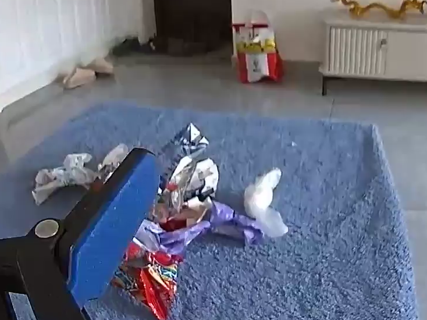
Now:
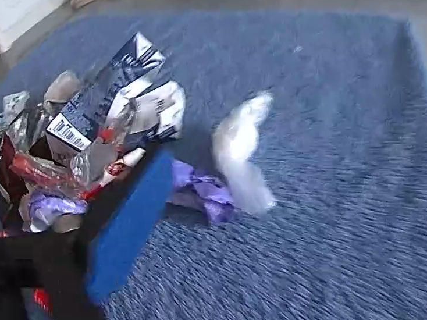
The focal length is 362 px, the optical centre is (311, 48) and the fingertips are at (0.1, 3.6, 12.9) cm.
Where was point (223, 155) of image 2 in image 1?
[252, 204]
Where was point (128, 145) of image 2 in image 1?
[187, 195]
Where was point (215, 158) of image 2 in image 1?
[247, 206]
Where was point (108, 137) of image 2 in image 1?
[174, 189]
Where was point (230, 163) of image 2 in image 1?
[257, 209]
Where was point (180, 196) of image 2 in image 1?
[225, 228]
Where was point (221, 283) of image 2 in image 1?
[255, 277]
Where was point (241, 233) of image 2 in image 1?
[265, 250]
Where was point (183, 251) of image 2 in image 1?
[227, 261]
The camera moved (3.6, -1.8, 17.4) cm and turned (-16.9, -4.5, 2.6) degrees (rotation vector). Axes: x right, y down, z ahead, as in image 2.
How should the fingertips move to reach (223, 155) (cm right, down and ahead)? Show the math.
In image 1: (252, 204)
Lens distortion: large, but it has little effect on this depth
With the camera's turn undone = (252, 204) rotated by (16.9, 4.5, -2.6) degrees = (289, 90)
Shift in x = 289 - 223 = 66 px
Pixels from centre = 289 - 311 = -22 px
Depth = (focal length · move right - pixels from centre · move ahead) / shift = (362 · 3.6 - (-22) · 17.4) / 66 = (1303.2 - (-382.8)) / 66 = 1686 / 66 = 25.5 cm
Right of the camera ≈ -6.6 cm
Down from the camera ≈ 8.0 cm
From the fingertips = (right, down, depth) - fingertips = (-6.6, 8.0, 25.5) - (0.1, 3.6, 12.9) = (-6.7, 4.4, 12.6) cm
Is that point where the fingertips would close? no
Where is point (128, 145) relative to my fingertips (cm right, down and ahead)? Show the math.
In image 1: (187, 195)
Lens distortion: large, but it has little effect on this depth
With the camera's turn undone = (187, 195) rotated by (16.9, 4.5, -2.6) degrees = (229, 83)
Shift in x = 229 - 128 = 101 px
Pixels from centre = 229 - 311 = -82 px
Depth = (focal length · move right - pixels from centre · move ahead) / shift = (362 · 3.6 - (-82) · 17.4) / 101 = (1303.2 - (-1426.8)) / 101 = 2730 / 101 = 27.0 cm
Right of the camera ≈ -15.5 cm
Down from the camera ≈ 8.2 cm
From the fingertips = (right, down, depth) - fingertips = (-15.5, 8.2, 27.0) - (0.1, 3.6, 12.9) = (-15.6, 4.6, 14.1) cm
Is that point where the fingertips would close? no
